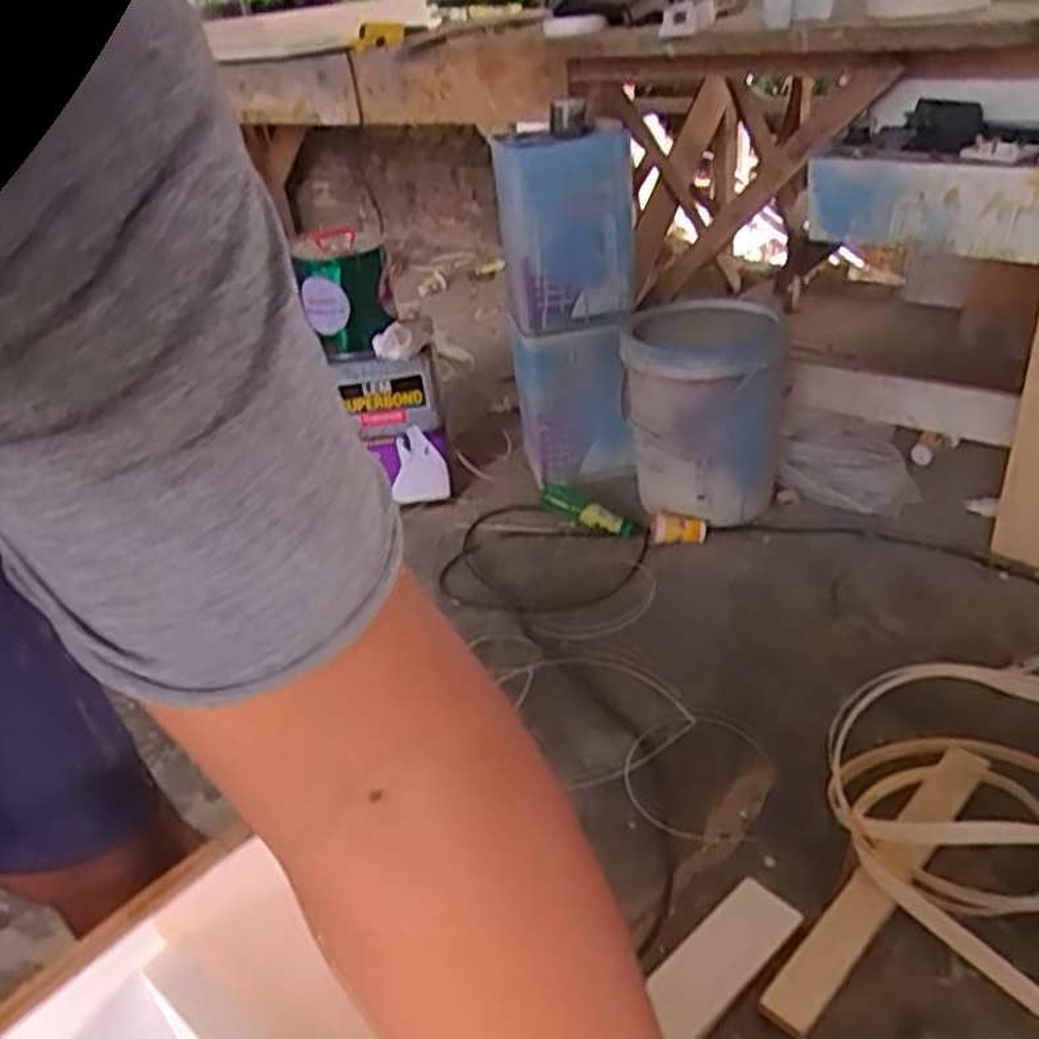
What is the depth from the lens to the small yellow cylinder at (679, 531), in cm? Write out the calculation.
Edges: (650, 529), (706, 529)
Actual size across the line of sight ≈ 10.9 cm
Size in the image = 706 − 650 = 56 px
Focal length ≈ 900 px
Depth = focal length × actual size ÷ size in the image = 900 × 10.9 ÷ 56 = 175.2 cm
